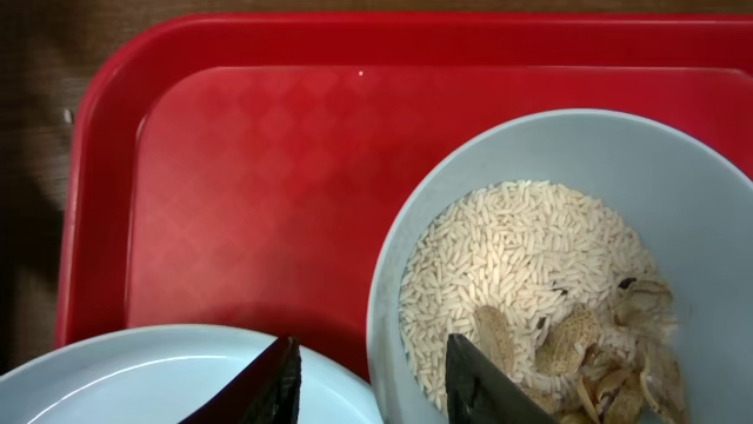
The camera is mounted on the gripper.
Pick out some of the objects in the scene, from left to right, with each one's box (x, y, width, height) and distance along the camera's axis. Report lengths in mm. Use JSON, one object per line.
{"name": "white bowl", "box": [0, 325, 380, 99], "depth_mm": 137}
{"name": "red plastic tray", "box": [56, 14, 697, 363], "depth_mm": 152}
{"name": "white bowl", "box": [367, 110, 386, 314], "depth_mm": 123}
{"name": "white rice", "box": [400, 181, 259, 232], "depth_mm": 140}

